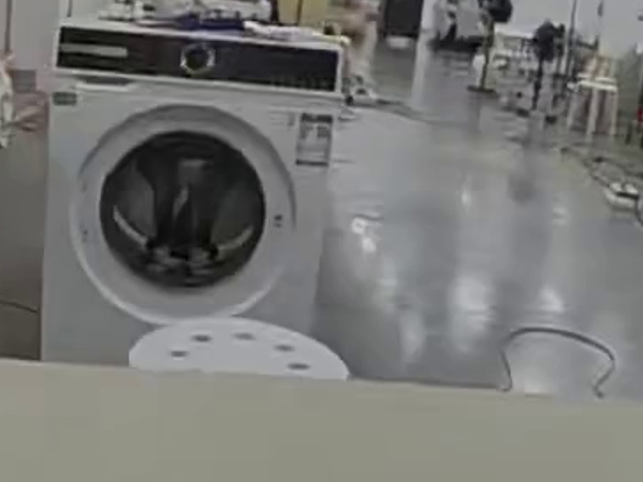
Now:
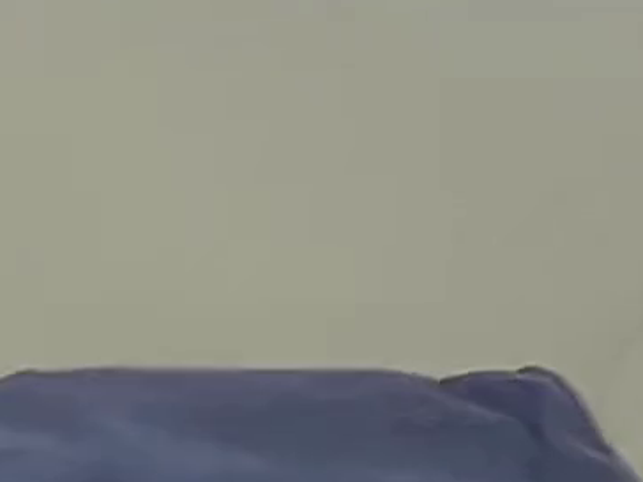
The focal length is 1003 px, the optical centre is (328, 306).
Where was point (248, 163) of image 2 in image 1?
out of view
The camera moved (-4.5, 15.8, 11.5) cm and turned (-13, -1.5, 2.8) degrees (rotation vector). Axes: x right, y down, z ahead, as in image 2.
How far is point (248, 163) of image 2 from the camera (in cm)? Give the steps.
In image 1: out of view, so can't triangulate
Depth ~ 48.3 cm
